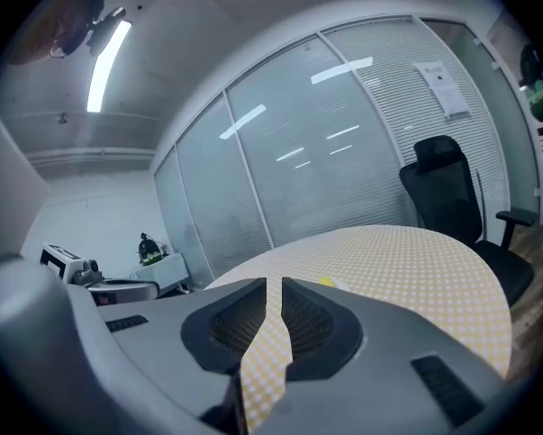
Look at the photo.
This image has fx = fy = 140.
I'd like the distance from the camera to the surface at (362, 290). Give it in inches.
11.0

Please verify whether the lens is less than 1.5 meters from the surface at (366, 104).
yes

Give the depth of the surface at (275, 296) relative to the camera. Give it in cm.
39.2

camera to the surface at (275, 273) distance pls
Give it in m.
0.548

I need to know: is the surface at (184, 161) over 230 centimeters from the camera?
no

